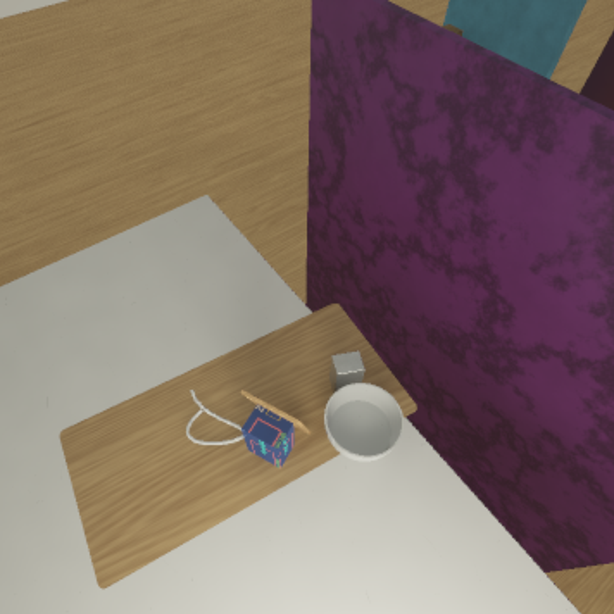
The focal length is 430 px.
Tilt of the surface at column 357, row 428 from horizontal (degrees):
0
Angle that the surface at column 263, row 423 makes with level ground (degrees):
0
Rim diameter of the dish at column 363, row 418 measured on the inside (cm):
11.6
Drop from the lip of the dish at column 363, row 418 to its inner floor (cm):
4.5
